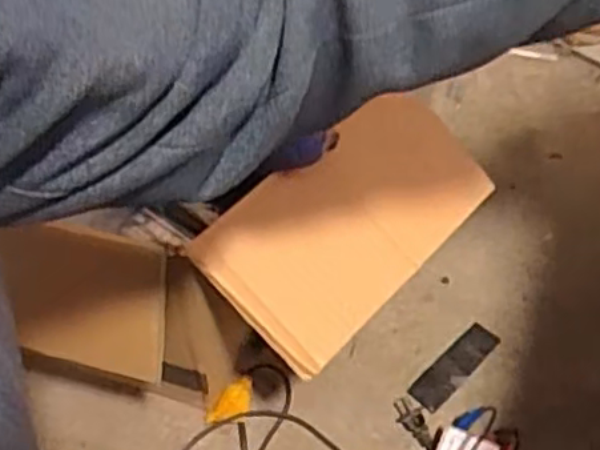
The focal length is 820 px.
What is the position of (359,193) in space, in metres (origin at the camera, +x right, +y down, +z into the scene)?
(0.047, -0.025, 0.657)

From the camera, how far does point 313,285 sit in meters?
0.632

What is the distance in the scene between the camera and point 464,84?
43.24 inches

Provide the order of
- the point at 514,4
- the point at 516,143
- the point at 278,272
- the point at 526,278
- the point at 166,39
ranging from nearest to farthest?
1. the point at 166,39
2. the point at 514,4
3. the point at 278,272
4. the point at 526,278
5. the point at 516,143

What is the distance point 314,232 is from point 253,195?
0.056m

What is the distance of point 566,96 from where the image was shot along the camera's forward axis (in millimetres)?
1080

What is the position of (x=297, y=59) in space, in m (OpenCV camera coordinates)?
(-0.001, -0.066, 0.329)

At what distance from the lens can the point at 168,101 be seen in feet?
1.013

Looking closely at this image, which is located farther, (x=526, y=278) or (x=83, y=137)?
(x=526, y=278)

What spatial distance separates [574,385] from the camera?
0.838 meters

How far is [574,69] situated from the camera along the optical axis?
1099 millimetres

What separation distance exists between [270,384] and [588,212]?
42.5 centimetres

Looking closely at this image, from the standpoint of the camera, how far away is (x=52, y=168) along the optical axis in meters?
0.309

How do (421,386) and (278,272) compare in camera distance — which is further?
(421,386)

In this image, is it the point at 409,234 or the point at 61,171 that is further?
the point at 409,234

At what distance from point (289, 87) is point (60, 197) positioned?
0.332 ft

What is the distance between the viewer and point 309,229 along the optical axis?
2.089 feet

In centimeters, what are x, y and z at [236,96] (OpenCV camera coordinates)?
(-2.5, -5.0, 32.1)

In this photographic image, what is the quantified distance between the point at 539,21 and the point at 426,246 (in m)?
0.352

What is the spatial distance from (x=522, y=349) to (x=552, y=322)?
0.046m

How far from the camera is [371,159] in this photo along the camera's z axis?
0.665m

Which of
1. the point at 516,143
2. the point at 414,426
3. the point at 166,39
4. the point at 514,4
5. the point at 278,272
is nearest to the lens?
the point at 166,39

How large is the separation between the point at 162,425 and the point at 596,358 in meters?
0.448
